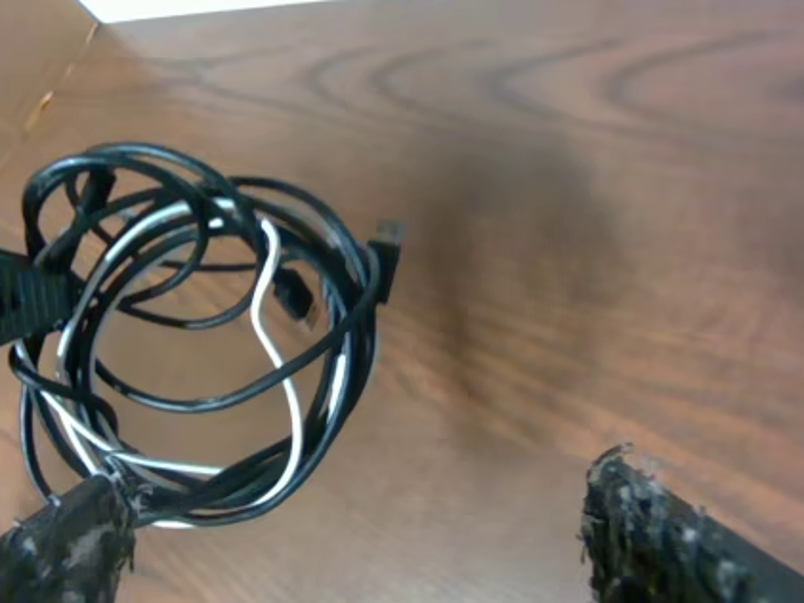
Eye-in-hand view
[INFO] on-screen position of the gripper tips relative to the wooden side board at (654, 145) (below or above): below
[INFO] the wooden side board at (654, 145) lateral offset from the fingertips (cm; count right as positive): +19
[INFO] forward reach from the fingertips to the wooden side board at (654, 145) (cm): 31
